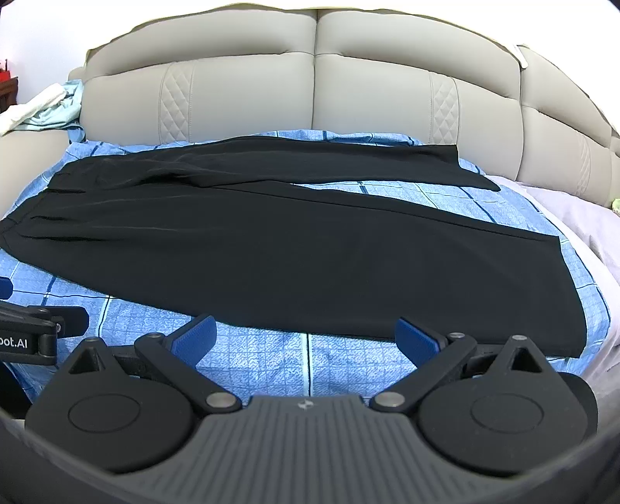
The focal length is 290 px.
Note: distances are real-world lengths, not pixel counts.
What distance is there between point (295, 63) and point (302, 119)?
0.483ft

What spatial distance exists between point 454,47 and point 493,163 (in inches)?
13.41

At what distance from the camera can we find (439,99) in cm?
61.1

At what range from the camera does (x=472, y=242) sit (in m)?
0.336

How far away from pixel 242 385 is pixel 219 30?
734 mm

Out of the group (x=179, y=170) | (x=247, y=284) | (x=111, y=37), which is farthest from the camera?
(x=111, y=37)

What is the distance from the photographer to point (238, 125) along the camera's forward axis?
612 mm

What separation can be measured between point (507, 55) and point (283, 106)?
714mm

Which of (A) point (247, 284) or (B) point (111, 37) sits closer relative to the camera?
(A) point (247, 284)

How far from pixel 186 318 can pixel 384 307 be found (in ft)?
0.612

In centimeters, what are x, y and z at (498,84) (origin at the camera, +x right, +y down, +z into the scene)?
(56.1, -47.5, 60.9)

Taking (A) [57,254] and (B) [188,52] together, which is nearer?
(A) [57,254]

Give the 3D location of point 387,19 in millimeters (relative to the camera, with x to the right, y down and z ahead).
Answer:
(209, -581, 551)

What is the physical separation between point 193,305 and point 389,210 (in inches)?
10.44

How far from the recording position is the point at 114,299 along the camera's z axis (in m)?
0.259

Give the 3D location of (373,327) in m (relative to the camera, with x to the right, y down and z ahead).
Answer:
(0.060, 0.071, 0.248)

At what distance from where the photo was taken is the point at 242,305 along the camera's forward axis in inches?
10.28

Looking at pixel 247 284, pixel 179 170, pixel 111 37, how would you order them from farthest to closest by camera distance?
1. pixel 111 37
2. pixel 179 170
3. pixel 247 284

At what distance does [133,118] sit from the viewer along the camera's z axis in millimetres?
578

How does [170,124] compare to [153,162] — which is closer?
[153,162]

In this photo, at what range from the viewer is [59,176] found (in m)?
0.434

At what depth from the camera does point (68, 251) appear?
28.7cm

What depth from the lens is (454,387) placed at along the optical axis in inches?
2.24
